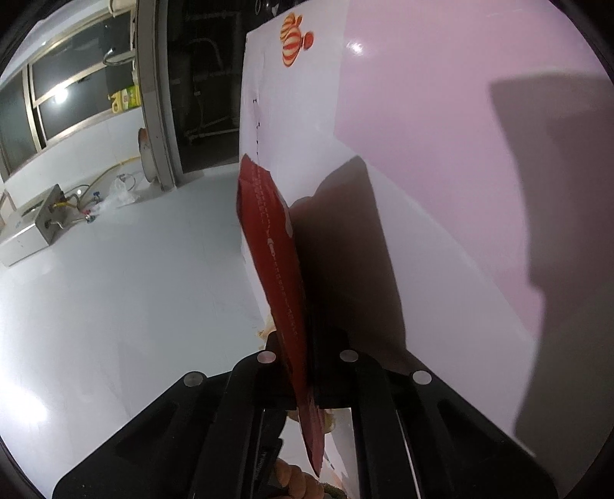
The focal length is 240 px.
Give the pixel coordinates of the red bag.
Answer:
(269, 230)

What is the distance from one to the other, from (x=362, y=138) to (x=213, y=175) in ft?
3.636

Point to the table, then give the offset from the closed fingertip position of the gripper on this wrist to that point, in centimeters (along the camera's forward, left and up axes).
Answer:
(422, 115), offset (-8.8, -2.5, 6.7)

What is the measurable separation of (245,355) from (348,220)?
1.752 ft

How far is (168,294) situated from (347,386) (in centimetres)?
67.8

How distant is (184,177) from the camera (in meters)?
0.953

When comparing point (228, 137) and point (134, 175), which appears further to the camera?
point (228, 137)

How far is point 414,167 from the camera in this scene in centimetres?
4.9

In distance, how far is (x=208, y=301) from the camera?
610 millimetres

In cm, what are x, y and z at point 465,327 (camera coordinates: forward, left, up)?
(4.3, -3.7, -1.7)

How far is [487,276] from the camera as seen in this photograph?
0.036m

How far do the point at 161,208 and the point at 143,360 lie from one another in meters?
0.628

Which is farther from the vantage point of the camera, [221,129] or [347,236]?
[221,129]

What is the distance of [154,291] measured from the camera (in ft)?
1.966

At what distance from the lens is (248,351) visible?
535 mm

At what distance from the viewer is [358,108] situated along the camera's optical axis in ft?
0.198

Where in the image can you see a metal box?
[35,223]

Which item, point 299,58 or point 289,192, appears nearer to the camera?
point 299,58

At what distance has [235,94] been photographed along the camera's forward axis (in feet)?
3.537

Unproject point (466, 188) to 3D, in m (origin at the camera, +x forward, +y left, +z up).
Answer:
(0.037, -0.032, 0.013)
